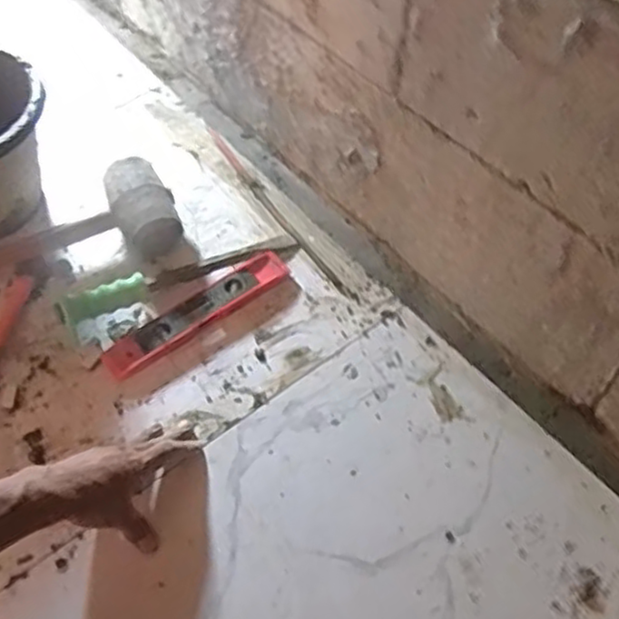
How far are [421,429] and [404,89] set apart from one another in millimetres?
332

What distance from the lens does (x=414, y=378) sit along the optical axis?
2.477 ft

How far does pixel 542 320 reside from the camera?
2.250 feet

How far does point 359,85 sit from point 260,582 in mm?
483

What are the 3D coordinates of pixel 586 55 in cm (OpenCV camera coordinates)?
(19.1, -17.5, 49.3)

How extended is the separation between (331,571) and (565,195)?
0.379m

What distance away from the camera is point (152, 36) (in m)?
1.052

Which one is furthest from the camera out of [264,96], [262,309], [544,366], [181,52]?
[181,52]

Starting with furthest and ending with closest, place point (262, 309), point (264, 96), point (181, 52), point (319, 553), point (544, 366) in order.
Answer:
point (181, 52)
point (264, 96)
point (262, 309)
point (544, 366)
point (319, 553)

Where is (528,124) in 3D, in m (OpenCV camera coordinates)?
(0.174, -0.146, 0.567)

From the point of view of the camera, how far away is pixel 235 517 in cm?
67.0

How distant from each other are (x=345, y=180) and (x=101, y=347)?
1.091ft

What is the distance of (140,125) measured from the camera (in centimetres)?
100.7

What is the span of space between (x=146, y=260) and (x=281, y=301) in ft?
0.543

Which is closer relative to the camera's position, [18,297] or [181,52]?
[18,297]

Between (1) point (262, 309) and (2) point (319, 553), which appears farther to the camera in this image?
(1) point (262, 309)

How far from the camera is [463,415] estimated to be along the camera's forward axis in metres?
0.733

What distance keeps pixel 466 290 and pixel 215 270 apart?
28.0cm

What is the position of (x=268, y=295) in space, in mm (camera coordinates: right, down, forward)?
(-47, -16, 811)

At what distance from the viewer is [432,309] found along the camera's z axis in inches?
31.77

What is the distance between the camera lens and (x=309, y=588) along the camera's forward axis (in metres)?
0.634

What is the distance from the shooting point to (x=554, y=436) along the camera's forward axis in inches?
28.66

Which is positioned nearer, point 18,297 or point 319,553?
point 319,553
